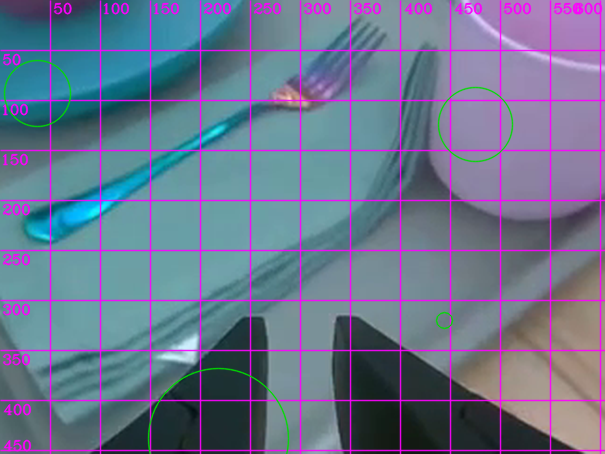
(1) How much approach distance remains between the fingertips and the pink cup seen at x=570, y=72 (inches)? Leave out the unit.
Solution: 4.2
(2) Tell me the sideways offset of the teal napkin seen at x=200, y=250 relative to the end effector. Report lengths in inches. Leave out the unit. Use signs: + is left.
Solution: 1.2
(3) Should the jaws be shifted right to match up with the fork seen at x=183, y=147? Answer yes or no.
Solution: No
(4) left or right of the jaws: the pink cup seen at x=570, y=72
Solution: right
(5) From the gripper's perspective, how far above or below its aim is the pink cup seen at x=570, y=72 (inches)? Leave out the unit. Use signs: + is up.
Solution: 1.4
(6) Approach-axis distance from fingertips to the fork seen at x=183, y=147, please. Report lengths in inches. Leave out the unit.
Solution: 7.9
